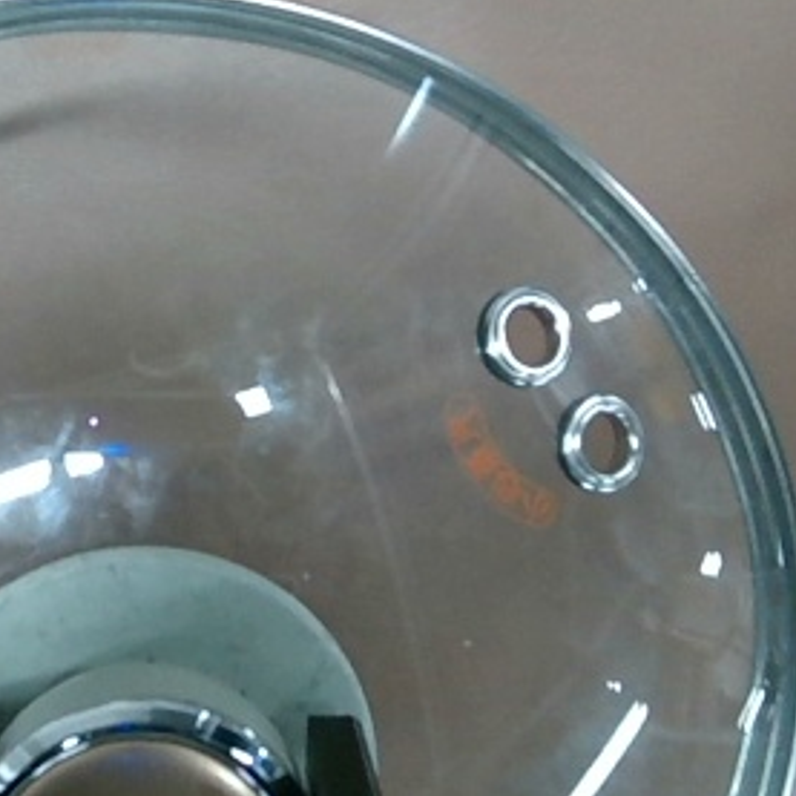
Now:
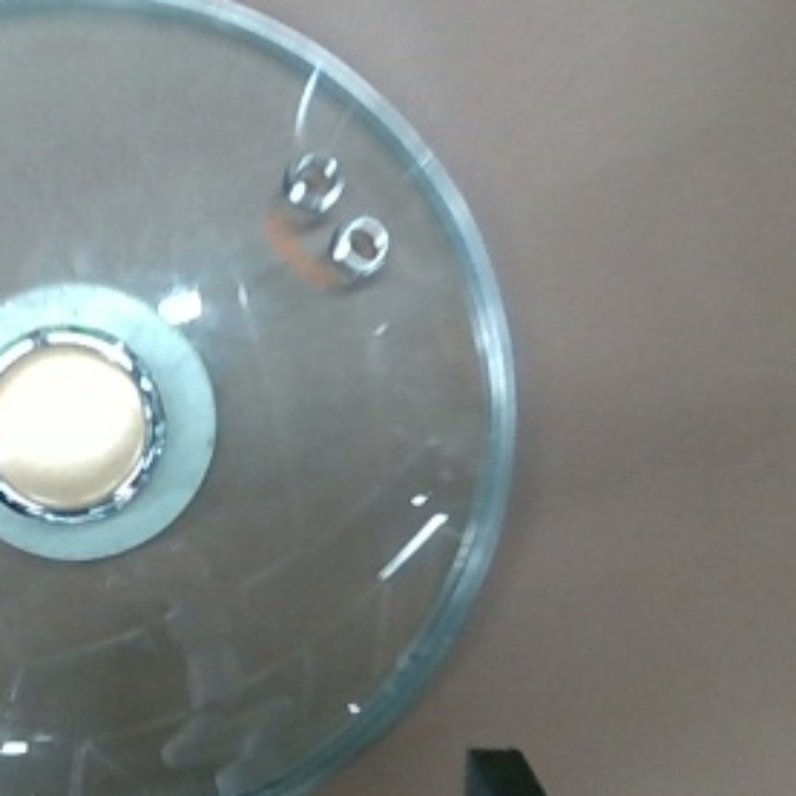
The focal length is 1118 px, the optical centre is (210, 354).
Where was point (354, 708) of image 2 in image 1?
out of view
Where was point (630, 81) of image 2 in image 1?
[716, 130]
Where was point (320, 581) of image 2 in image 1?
hidden
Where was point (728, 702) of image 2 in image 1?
out of view
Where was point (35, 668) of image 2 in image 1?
hidden
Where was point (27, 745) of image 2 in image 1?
out of view
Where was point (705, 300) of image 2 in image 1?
[769, 385]
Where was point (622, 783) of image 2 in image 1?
out of view
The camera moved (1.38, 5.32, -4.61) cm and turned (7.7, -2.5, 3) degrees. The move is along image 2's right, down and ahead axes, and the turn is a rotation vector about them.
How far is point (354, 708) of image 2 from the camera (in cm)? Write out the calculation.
Same point in image 1: out of view, so can't triangulate
Depth ≈ 31.5 cm
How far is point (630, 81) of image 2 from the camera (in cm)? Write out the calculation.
Same point in image 1: (716, 130)
Lens distortion: small
With the camera's turn undone = (716, 130) rotated by (-7.7, 2.5, -3) degrees = (757, 253)
Disparity in y = 253 - 81 = 172 px
Pixels from centre = 253 - 354 = -101 px
Depth = (focal length · move down - pixels from centre · move ahead) / disparity = (1118 · 5.32 - (-101) · (-4.61)) / 172 = (5947.76 - 465.61) / 172 = 5482.15 / 172 = 31.9 cm
